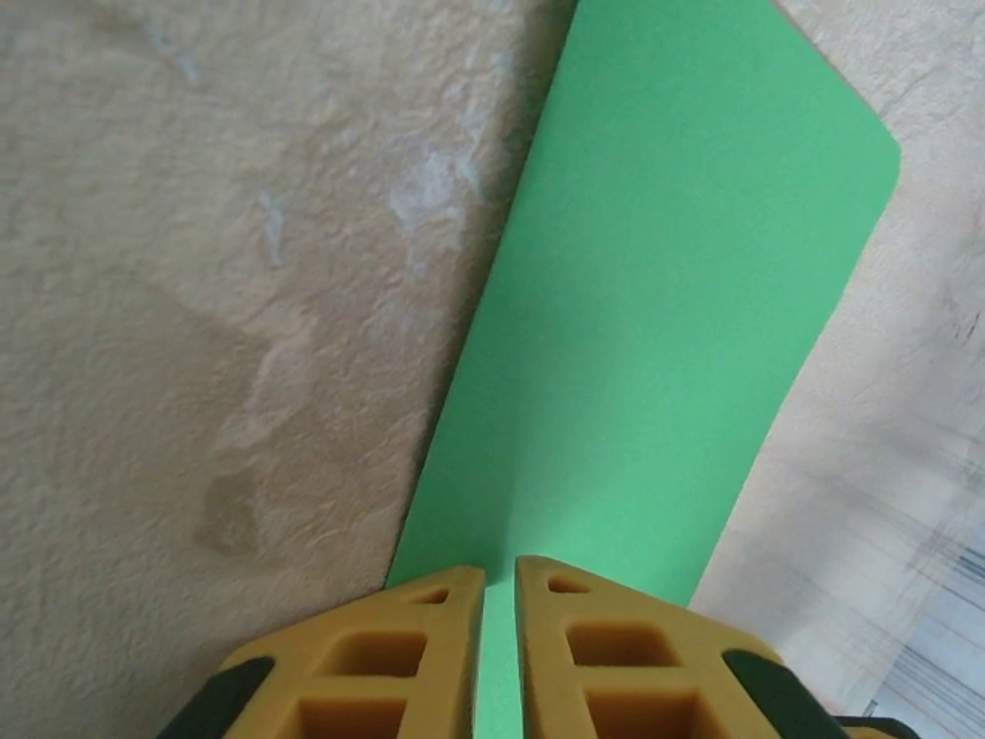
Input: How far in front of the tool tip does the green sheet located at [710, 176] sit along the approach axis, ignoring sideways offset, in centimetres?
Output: 2.1 cm
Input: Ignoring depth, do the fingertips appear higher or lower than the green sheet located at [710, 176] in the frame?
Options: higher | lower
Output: lower
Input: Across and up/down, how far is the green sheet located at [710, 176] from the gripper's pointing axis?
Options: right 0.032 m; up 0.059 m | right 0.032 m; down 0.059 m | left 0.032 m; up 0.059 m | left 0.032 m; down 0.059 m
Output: right 0.032 m; up 0.059 m
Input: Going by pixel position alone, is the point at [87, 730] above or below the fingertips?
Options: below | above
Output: below
